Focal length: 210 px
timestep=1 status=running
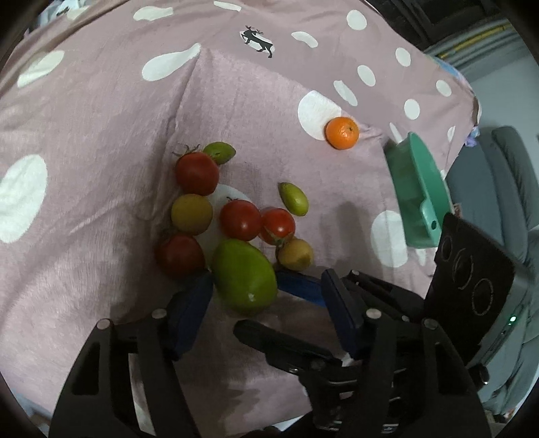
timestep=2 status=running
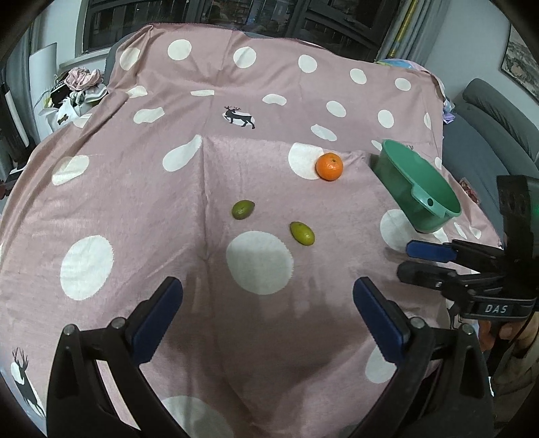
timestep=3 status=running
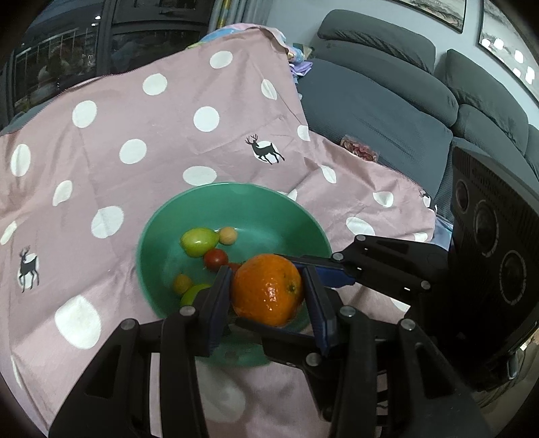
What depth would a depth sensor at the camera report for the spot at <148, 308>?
around 17.9 cm

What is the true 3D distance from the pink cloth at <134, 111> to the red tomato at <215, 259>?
around 43.0 cm

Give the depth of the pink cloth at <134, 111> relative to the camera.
around 37.4 cm

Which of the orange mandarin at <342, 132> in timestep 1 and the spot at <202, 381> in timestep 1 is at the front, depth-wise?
the spot at <202, 381> in timestep 1

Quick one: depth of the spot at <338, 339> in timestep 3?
around 6.7 cm

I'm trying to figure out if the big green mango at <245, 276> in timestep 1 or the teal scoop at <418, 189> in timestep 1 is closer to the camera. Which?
the big green mango

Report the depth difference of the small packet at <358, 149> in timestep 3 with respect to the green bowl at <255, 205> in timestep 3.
around 26.1 cm

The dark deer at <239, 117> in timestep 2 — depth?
around 39.1 cm

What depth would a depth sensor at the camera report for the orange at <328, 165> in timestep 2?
around 29.8 cm

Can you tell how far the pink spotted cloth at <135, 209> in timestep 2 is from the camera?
around 19.4 cm

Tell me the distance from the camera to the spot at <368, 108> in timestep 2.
around 57.9 cm

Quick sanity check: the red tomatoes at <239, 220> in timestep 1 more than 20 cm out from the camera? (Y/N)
N

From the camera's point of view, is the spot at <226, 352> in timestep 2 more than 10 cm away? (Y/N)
Y

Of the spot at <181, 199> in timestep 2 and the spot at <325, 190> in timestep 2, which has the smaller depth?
the spot at <181, 199> in timestep 2

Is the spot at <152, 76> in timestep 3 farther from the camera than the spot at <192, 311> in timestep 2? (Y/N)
Y

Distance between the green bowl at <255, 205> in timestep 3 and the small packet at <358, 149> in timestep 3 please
around 43.0 cm

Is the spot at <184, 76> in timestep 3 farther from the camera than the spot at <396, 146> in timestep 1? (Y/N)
Y

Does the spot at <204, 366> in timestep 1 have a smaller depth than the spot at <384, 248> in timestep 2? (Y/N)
Y

